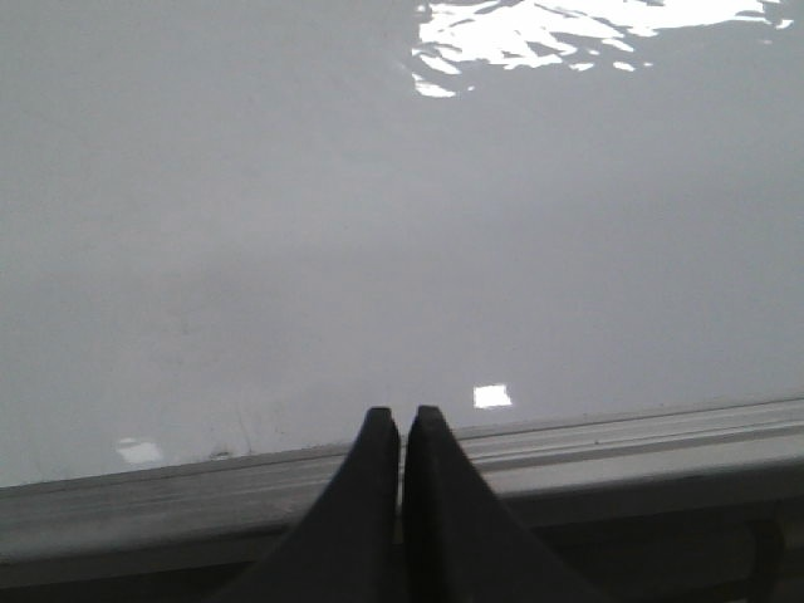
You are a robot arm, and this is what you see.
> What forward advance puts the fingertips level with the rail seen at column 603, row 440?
It's 1.6 inches.
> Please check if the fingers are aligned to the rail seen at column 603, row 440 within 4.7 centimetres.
Nope
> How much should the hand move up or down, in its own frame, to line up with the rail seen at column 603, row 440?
Move the gripper 1.0 inches down.
